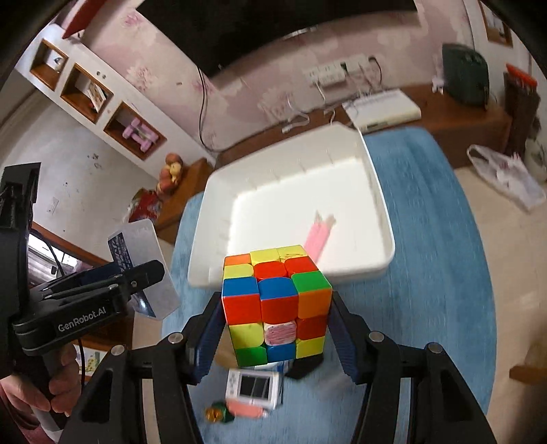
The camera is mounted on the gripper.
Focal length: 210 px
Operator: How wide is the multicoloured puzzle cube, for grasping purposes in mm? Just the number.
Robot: 54
